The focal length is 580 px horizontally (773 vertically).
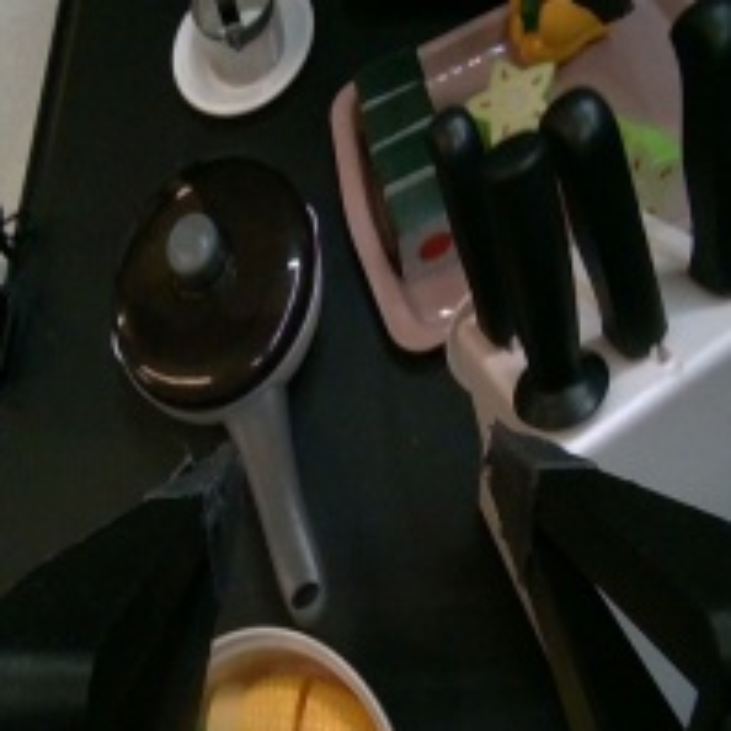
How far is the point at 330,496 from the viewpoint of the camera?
290mm

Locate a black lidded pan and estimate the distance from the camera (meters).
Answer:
(227, 293), 0.291 meters

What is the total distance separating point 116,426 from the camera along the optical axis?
12.77 inches

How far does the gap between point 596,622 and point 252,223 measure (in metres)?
0.234

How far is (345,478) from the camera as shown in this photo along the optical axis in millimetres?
292

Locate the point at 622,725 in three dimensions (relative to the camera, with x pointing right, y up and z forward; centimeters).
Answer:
(4.6, -4.8, 10.3)

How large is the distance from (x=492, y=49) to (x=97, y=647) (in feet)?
1.135

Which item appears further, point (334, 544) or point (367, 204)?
point (367, 204)

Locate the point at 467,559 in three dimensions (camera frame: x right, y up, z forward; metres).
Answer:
(0.047, -0.068, 0.270)

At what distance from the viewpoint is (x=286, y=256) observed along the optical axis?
0.965ft

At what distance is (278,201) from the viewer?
30.7 cm

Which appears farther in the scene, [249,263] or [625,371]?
[249,263]

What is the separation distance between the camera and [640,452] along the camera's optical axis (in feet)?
0.500

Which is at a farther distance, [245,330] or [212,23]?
[212,23]

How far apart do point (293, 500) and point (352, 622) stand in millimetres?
52

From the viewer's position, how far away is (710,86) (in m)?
0.137

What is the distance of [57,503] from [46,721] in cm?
28.3

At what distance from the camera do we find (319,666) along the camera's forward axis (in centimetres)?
22.3
